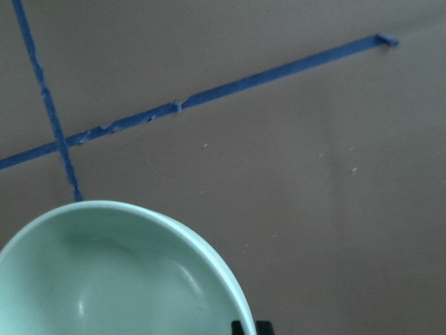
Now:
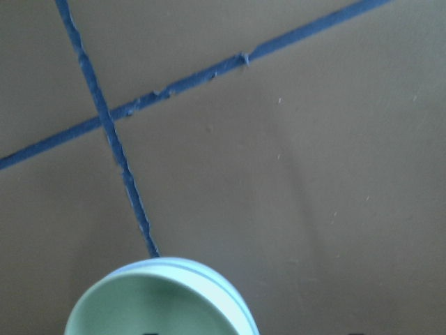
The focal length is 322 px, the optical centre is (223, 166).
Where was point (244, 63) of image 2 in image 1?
[176, 110]
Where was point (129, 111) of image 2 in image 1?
[81, 140]
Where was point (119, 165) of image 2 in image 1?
[71, 184]
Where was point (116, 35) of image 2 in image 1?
[73, 74]
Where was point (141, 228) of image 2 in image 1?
hidden
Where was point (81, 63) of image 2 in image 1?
[43, 96]
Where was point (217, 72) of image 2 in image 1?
[154, 115]
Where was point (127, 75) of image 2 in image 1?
[80, 109]
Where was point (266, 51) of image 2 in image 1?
[196, 102]
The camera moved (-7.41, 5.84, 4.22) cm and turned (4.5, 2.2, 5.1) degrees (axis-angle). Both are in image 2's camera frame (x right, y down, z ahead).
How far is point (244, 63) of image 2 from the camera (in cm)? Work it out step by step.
Match in image 1: (176, 110)
Lens distortion: small
Corrected for the turn = (176, 110) rotated by (-4.5, -2.2, -5.1) degrees = (160, 140)
Shift in x = 160 - 244 = -84 px
Pixels from centre = 160 - 223 = -63 px
Depth = (focal length × move right - pixels from centre × move ahead) / shift = (322 × (-7.41) - (-63) × 4.22) / (-84) = (-2386.02 - (-265.86)) / (-84) = -2120.16 / (-84) = 25.2 cm
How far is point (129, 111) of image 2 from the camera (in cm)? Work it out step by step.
Match in image 1: (81, 140)
Lens distortion: small
Corrected for the turn = (81, 140) rotated by (-4.5, -2.2, -5.1) degrees = (66, 179)
Shift in y = 179 - 111 = 68 px
Pixels from centre = 179 - 166 = 13 px
Depth = (focal length × move down - pixels from centre × move ahead) / shift = (322 × 5.84 - 13 × 4.22) / 68 = (1880.48 - 54.86) / 68 = 1825.62 / 68 = 26.8 cm
